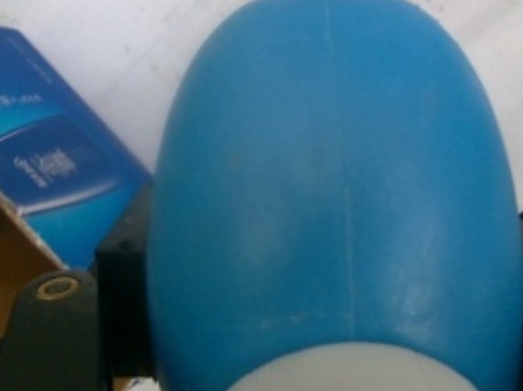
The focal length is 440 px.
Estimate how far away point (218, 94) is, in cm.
7.3
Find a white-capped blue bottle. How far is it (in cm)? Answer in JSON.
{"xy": [336, 255], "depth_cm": 6.2}
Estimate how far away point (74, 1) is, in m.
0.349
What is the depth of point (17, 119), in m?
0.269
